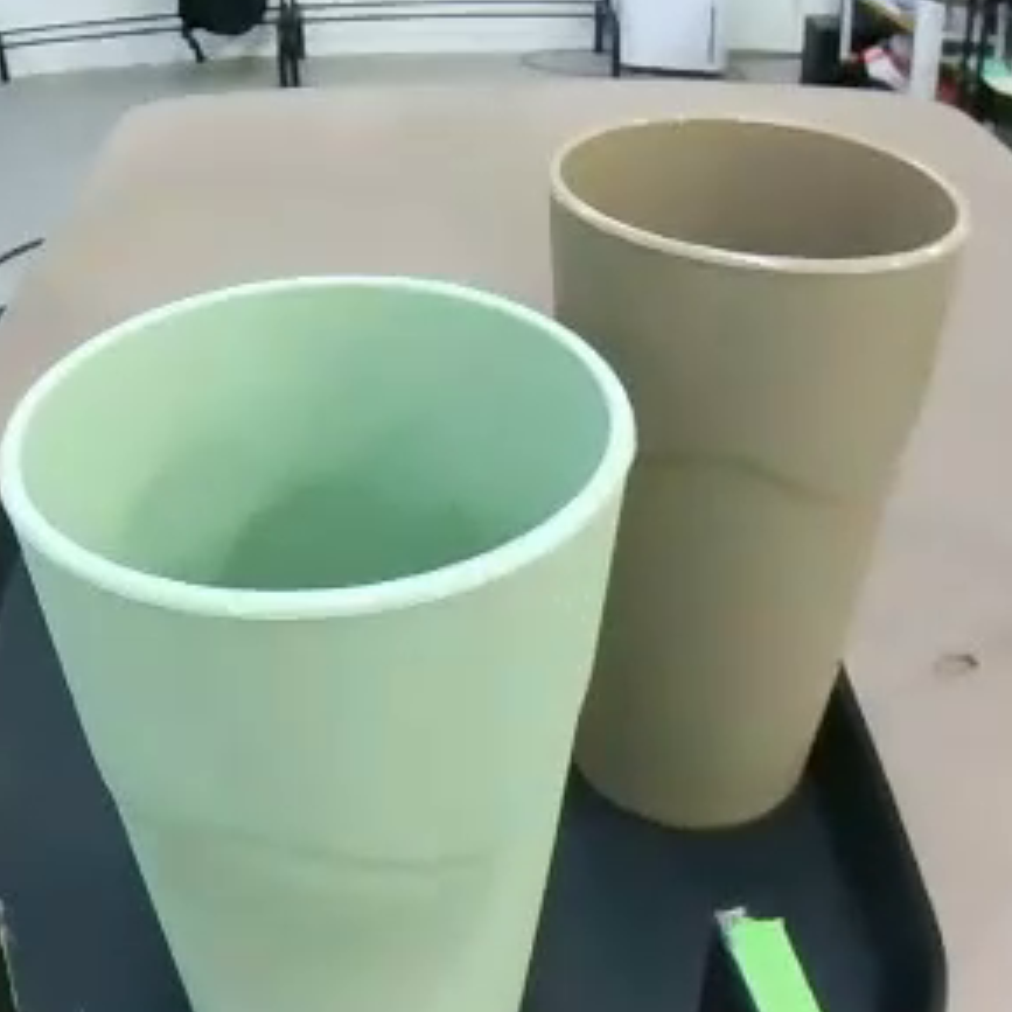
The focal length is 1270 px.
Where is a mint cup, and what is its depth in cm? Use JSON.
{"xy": [313, 509], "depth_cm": 22.3}
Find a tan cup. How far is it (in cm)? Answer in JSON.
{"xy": [758, 271], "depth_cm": 20.5}
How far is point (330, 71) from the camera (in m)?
3.75
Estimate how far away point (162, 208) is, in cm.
66.5
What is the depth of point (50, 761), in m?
0.34
